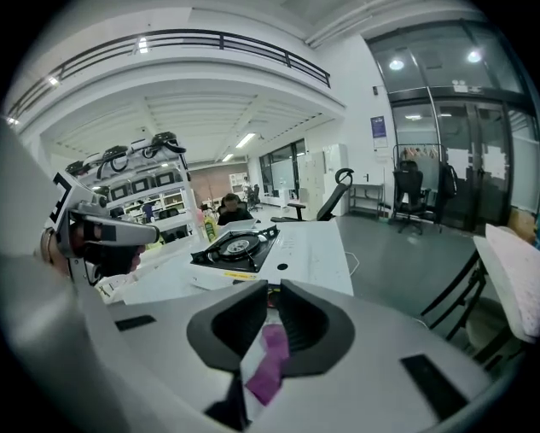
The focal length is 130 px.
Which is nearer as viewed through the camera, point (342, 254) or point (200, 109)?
point (342, 254)

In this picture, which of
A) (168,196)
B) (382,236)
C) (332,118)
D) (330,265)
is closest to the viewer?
(330,265)

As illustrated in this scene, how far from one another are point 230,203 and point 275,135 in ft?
12.123

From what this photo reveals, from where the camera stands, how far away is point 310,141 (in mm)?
3397

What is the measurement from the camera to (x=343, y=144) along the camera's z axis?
2534 millimetres

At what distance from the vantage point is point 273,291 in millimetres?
217

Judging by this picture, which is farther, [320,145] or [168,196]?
[168,196]

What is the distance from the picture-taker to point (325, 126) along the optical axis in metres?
2.843

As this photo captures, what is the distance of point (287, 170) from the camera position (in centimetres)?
495.6

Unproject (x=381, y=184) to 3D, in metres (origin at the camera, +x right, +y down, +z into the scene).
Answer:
(2.233, -0.641, 2.057)

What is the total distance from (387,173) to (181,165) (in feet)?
11.272

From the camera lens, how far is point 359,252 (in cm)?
144.8

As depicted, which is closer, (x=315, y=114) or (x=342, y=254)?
(x=342, y=254)

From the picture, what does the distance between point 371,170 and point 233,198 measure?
9.363 feet

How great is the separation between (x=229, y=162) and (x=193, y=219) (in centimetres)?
487.3

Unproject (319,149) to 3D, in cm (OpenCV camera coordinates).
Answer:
(136.7, -187.9, 321.6)

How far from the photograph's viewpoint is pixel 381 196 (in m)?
2.148

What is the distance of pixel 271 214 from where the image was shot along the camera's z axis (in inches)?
178.34

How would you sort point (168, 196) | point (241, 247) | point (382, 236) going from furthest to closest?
point (168, 196) → point (382, 236) → point (241, 247)

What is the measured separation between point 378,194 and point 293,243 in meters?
2.790

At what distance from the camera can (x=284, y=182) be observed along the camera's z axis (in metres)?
4.997

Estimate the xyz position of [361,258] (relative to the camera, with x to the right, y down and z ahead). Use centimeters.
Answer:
(111.6, 51.1, 133.8)

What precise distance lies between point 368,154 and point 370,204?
1.104m
